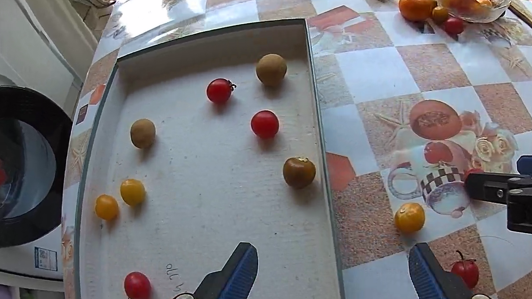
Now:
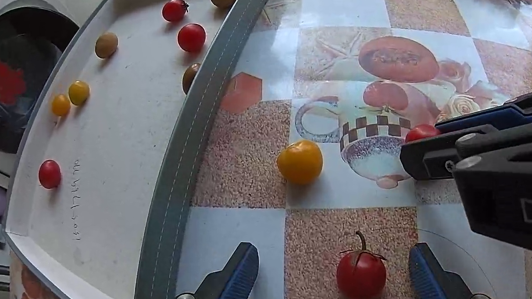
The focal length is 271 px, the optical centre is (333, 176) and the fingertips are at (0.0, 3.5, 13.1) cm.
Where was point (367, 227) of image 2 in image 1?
[454, 245]
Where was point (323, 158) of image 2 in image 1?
[424, 213]
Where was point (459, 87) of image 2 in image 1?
[477, 132]
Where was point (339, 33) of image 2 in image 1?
[388, 104]
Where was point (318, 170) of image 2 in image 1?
[423, 221]
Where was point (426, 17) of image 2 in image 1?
[439, 75]
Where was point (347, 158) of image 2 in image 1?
[429, 205]
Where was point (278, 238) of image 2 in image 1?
[407, 272]
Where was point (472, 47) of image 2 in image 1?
[475, 95]
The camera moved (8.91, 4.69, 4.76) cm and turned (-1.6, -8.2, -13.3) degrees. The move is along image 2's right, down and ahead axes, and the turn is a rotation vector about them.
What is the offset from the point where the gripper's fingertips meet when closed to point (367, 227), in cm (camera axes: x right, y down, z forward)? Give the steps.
Match in image 1: (454, 245)
Lens distortion: too large to triangulate
Depth ~ 13.0 cm
Right of the camera = (x - centre x) * depth / focal length = (367 - 333) * 13.0 / 271 = 1.6 cm
Down from the camera = (y - centre y) * depth / focal length = (227 - 176) * 13.0 / 271 = 2.4 cm
From the fingertips = (right, down, depth) - fingertips = (1.6, 2.4, 13.0) - (0.0, 3.5, 13.1) = (1.6, -1.1, -0.1) cm
Is that point where the fingertips would close? yes
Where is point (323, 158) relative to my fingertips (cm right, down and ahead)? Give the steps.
Match in image 1: (424, 213)
Lens distortion: small
Corrected for the turn = (424, 213) rotated by (1.6, 8.2, 13.3) degrees = (458, 233)
Parallax in x = 458 - 323 = 135 px
Pixels from centre = 458 - 333 = 125 px
Depth = (focal length * move right - pixels from centre * move ahead) / parallax = (271 * 8.91 - 125 * 4.76) / 135 = (2414.61 - 595) / 135 = 1819.61 / 135 = 13.5 cm
Right of the camera = (x - centre x) * depth / focal length = (323 - 333) * 13.5 / 271 = -0.5 cm
Down from the camera = (y - centre y) * depth / focal length = (158 - 176) * 13.5 / 271 = -0.9 cm
From the fingertips = (right, down, depth) - fingertips = (-0.5, -0.9, 13.5) - (0.0, 3.5, 13.1) = (-0.5, -4.4, 0.4) cm
Is that point where the fingertips would close? no
